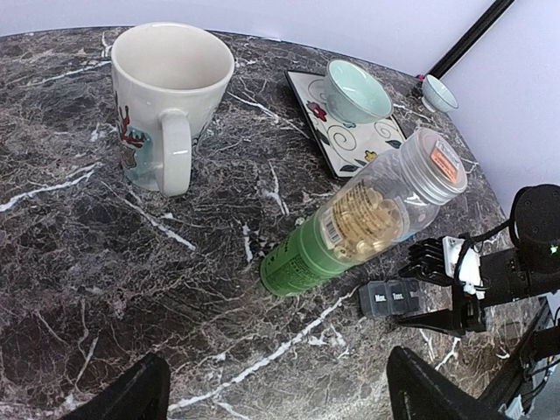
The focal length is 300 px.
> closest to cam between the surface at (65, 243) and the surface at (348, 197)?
The surface at (348, 197).
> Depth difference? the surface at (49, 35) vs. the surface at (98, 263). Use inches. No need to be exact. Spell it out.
Three inches.
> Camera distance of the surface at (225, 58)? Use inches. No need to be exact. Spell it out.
Eight inches.
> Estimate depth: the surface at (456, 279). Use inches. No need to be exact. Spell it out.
Nine inches.
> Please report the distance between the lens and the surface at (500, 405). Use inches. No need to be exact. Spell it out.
Thirteen inches.
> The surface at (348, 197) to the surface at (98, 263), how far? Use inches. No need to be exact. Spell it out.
Eight inches.
